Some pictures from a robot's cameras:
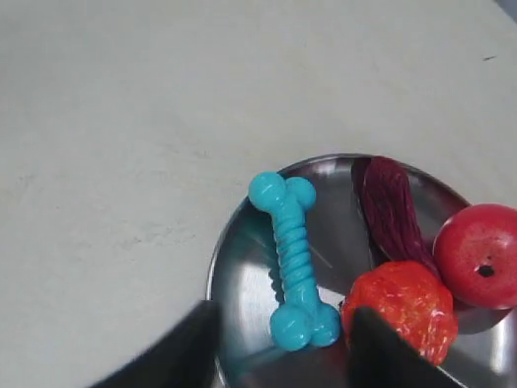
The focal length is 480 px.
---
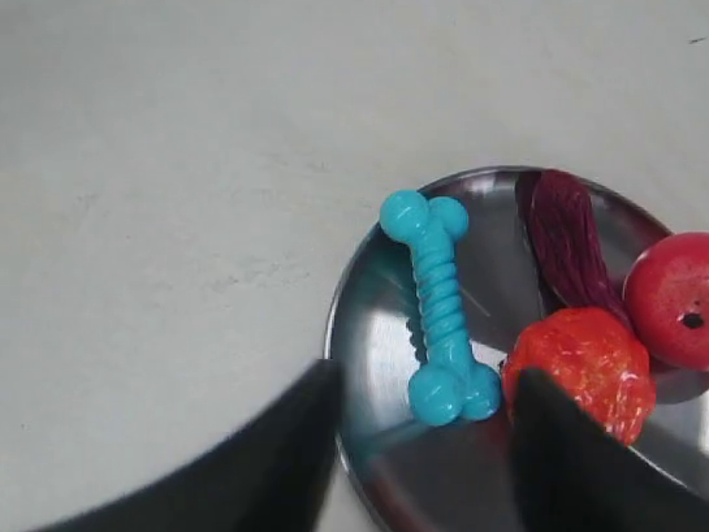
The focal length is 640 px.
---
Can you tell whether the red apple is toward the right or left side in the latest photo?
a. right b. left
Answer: a. right
